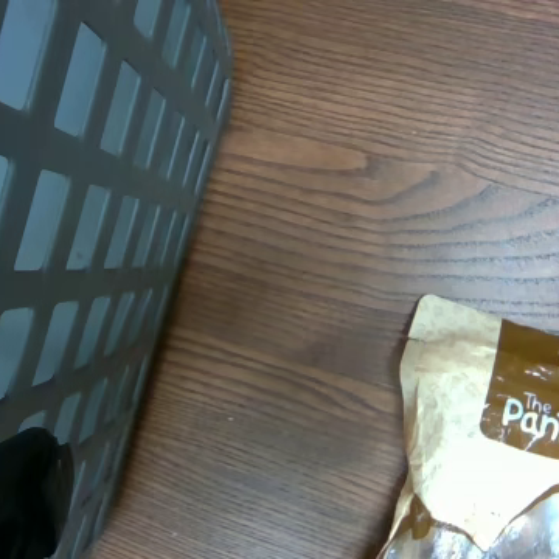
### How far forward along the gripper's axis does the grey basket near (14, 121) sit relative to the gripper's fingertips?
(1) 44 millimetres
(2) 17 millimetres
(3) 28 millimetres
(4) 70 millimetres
1

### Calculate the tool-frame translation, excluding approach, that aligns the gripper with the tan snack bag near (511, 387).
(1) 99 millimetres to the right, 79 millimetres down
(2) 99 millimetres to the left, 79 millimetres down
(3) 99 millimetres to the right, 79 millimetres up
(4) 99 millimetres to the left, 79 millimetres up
1

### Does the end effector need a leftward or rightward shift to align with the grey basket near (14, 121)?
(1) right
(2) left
2

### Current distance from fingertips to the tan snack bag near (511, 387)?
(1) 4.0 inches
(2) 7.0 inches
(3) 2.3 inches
2

